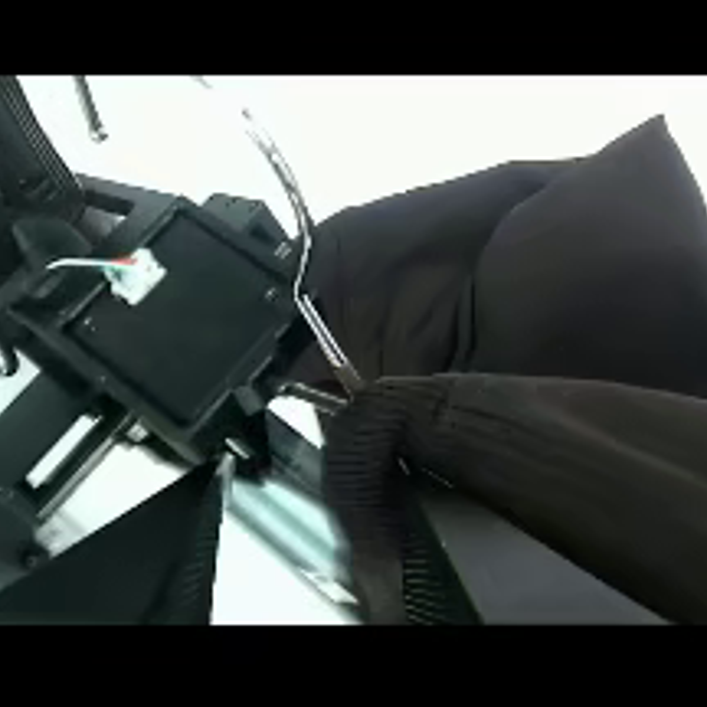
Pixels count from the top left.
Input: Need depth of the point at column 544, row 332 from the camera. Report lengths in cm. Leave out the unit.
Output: 36.6
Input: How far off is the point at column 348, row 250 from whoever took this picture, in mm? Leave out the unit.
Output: 475
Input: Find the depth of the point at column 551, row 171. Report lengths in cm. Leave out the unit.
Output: 41.9
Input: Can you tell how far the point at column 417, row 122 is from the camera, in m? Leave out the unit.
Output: 0.488
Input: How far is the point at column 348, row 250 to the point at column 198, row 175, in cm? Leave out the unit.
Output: 13.6
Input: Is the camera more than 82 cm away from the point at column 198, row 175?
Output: Nope.
